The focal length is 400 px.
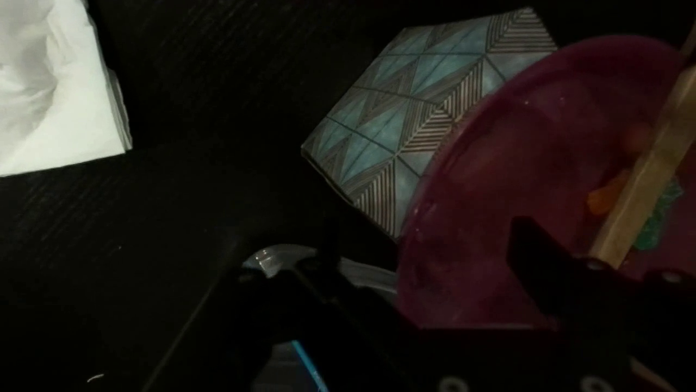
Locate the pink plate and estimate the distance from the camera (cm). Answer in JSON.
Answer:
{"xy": [499, 180], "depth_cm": 18.4}

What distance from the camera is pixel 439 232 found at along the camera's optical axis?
0.591 ft

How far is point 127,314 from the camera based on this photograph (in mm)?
287

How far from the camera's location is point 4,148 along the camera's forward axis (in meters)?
0.228

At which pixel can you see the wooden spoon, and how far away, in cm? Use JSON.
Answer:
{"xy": [647, 174], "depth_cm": 17.1}

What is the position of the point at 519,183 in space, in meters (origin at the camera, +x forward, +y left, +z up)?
(0.187, -0.079, 0.007)

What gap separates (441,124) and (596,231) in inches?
4.03

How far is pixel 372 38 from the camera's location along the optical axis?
27.7 cm

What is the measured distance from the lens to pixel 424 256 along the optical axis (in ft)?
0.595

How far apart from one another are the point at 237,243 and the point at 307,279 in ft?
0.636

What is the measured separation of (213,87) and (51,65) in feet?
0.279

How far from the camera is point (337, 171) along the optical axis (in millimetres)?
208

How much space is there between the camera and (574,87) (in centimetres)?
17.3

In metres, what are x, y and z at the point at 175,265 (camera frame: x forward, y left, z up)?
(0.286, 0.125, -0.049)

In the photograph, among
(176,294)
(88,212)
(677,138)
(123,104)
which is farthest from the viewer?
(176,294)

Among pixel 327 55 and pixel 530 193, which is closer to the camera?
pixel 530 193

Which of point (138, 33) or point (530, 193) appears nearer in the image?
point (530, 193)

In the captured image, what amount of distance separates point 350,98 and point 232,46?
0.081 m

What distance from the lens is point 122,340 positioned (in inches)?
11.50
